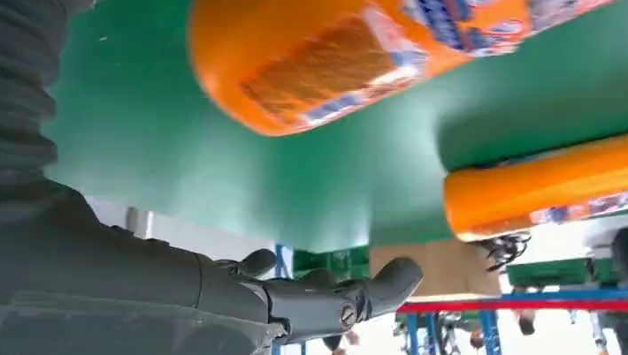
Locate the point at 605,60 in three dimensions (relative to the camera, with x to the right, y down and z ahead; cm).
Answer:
(19.9, -8.0, 25.8)

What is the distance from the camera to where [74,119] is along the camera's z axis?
0.32 metres

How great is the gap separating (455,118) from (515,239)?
55.2 cm

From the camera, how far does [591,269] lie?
7.015 ft

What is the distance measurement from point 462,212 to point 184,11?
0.33m

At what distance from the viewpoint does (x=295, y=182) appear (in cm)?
45.7

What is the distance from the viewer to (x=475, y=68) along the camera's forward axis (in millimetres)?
262

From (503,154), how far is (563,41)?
171 mm

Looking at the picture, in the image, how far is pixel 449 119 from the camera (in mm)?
328

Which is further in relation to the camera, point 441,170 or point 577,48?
point 441,170

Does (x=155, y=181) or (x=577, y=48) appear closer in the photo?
(x=577, y=48)

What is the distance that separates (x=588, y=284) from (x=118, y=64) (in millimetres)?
2701

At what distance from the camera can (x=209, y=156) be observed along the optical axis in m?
0.39

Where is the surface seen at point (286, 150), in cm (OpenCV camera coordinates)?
(-2.7, -2.6, 37.6)

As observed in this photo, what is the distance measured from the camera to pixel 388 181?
46.4 centimetres

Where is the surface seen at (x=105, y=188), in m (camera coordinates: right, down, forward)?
(-0.256, 0.014, 0.472)

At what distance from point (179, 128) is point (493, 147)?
0.981 ft

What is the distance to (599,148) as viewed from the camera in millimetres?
343

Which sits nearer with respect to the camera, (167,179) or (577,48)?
(577,48)

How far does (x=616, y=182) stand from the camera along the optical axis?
0.33 m

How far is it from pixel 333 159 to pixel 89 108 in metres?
0.22
